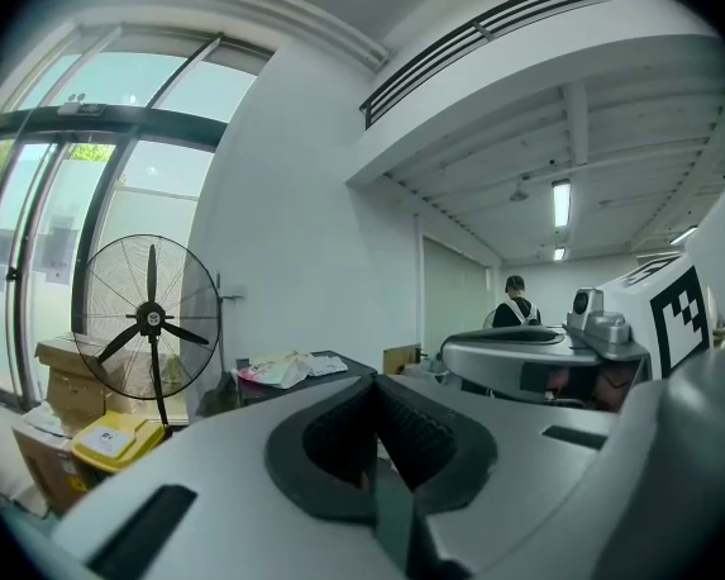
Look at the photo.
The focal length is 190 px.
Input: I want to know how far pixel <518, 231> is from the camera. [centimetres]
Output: 290
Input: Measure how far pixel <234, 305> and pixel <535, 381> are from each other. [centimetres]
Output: 138
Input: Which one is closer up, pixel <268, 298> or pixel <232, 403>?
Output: pixel <232, 403>
